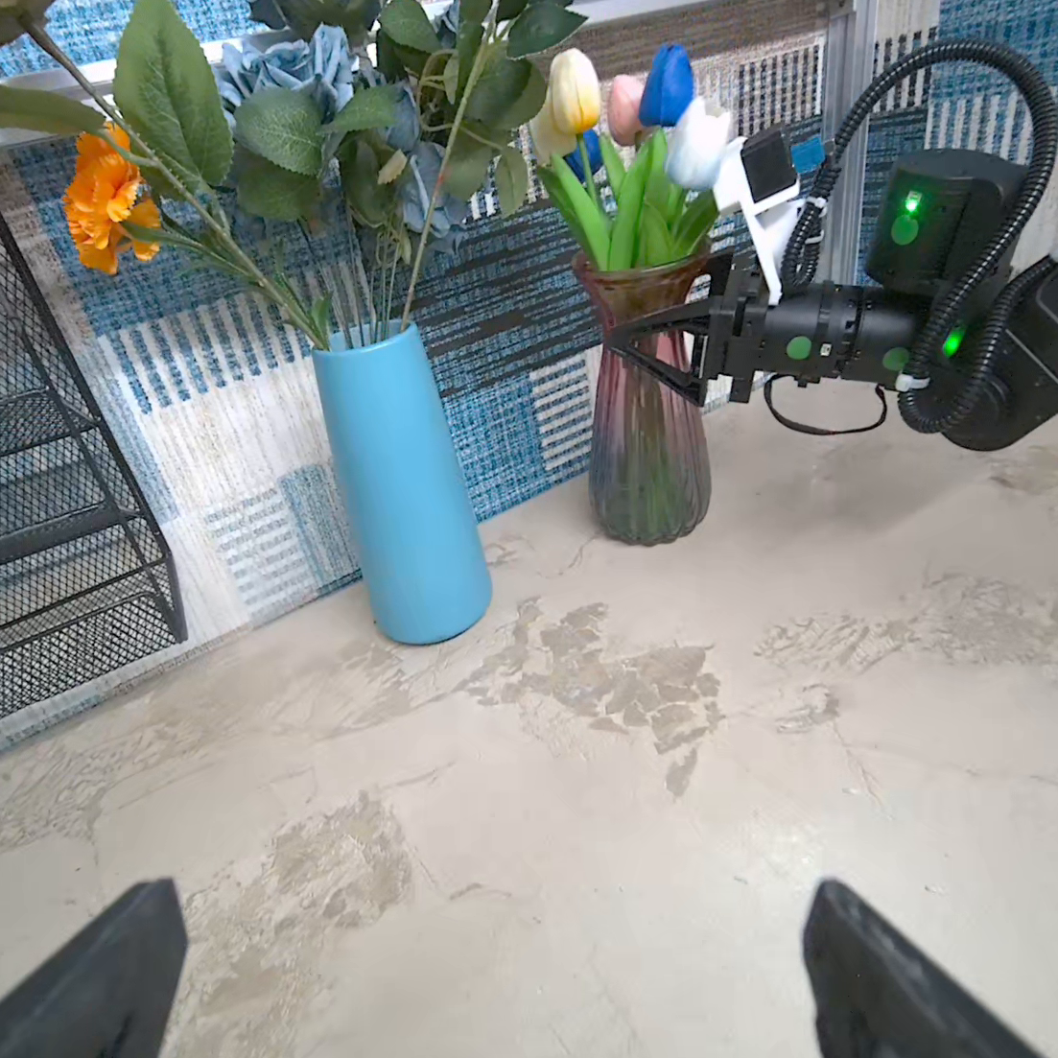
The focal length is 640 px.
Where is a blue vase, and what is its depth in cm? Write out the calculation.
Position in the image: (384, 413)
Opposite edges: (365, 346), (443, 639)
Size in pixels = sqrt((443 - 365)^2 + (639 - 346)^2) = 303 px
Physical size ≈ 20.9 cm
Distance = focal length * physical size / size in pixels = 640 * 20.9 / 303 = 44.1 cm
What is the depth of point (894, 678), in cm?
38.8
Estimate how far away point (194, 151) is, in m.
0.340
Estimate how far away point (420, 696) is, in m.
0.462
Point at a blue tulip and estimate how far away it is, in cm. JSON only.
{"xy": [671, 74], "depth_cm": 40.5}
